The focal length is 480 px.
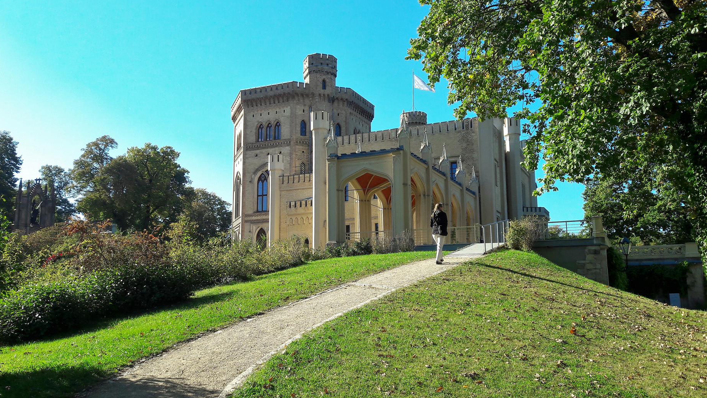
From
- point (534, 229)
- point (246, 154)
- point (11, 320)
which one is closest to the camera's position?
point (11, 320)

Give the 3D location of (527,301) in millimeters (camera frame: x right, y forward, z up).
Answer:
(3795, 10446, -2240)

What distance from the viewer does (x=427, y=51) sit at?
42.1 feet

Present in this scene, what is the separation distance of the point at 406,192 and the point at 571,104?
46.8ft

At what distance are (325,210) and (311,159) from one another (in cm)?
2044

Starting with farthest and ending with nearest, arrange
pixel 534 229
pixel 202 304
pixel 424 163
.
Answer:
pixel 424 163 > pixel 534 229 > pixel 202 304

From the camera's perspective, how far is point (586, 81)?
898cm

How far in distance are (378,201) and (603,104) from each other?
29.6 m

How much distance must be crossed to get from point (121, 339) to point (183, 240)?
26.8 ft

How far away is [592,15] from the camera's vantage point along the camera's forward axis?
9.69 m

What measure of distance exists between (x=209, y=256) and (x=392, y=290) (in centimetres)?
727

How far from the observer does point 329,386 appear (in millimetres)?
6028

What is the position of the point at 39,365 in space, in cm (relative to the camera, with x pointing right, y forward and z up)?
(-455, 685, -241)

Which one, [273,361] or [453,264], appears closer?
[273,361]

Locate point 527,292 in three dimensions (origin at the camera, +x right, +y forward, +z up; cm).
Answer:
(415, 1137, -222)

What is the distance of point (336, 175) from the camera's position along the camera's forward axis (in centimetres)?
2462

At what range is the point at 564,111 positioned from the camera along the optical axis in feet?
31.5

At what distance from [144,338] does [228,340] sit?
1.58 metres

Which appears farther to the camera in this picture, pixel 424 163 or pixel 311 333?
pixel 424 163

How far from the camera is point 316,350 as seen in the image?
706cm

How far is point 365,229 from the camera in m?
28.1

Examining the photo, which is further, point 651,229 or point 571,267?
point 651,229

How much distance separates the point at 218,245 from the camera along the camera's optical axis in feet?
61.8
